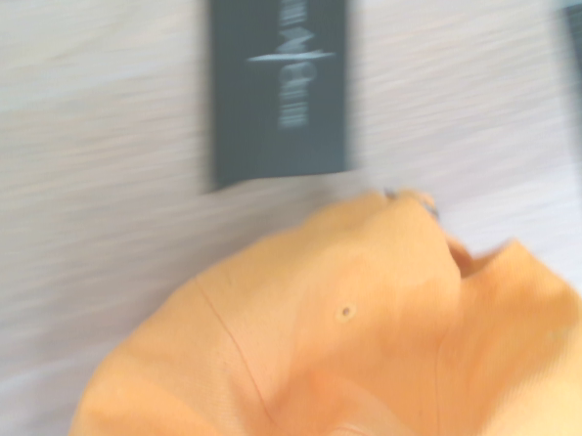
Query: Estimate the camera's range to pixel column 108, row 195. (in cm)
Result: 23.9 centimetres
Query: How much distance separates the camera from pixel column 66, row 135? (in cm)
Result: 23.5 centimetres
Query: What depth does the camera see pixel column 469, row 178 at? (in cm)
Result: 26.3 centimetres
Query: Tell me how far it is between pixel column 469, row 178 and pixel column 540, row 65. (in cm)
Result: 6.2 centimetres
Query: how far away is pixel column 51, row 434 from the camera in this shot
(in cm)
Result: 23.7 centimetres
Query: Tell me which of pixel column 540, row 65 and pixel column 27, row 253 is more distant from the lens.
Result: pixel column 540, row 65
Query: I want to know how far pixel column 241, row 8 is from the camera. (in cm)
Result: 24.8 centimetres
